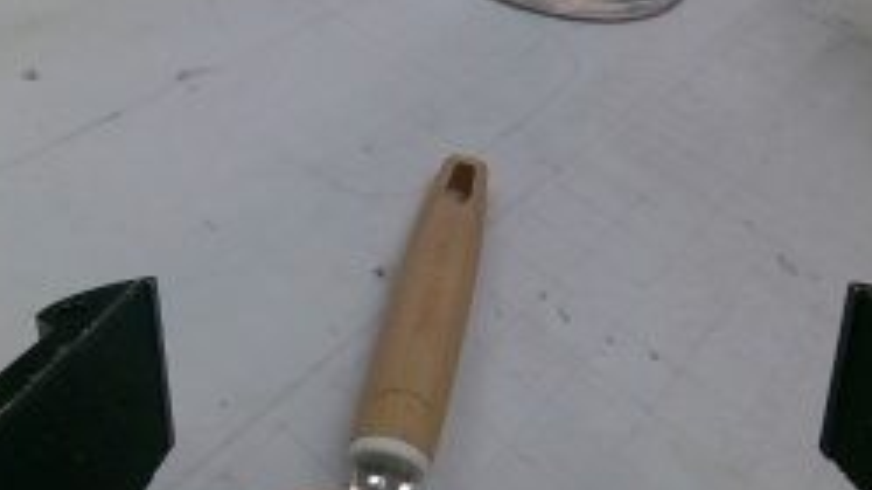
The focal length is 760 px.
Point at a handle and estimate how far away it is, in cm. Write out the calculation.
Location: (411, 372)
Opposite edges: (389, 305), (464, 323)
Apparent span = sqrt((464 - 389)^2 + (323 - 305)^2) = 77 px
True span ≈ 2.1 cm
Depth = focal length * true span / apparent span = 760 * 2.1 / 77 = 20.7 cm
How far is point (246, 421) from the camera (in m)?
0.200
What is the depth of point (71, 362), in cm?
7.6
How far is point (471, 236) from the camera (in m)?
0.236
